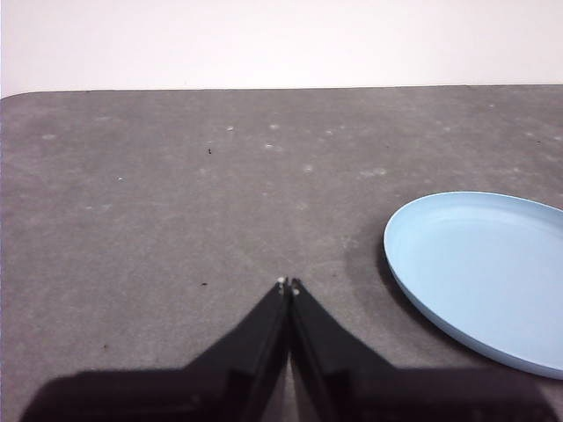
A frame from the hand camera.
**Question:** The plate at (478, 273) and point (165, 113): which is further from the camera?
a: the plate at (478, 273)
b: point (165, 113)
**Answer:** b

**Question:** How much distance separates the camera from point (171, 310)?
a: 0.16m
b: 0.28m
c: 0.47m
**Answer:** b

**Question:** From point (313, 319), how far is the plate at (478, 273)?
a: 0.14m
b: 0.26m
**Answer:** b

**Question:** Am I right that point (376, 348) is closer to the camera than point (313, 319), or not?
a: Yes
b: No
**Answer:** b

**Question:** I'd like the distance from the camera to point (92, 333).
a: 1.05m
b: 0.26m
c: 0.52m
**Answer:** b

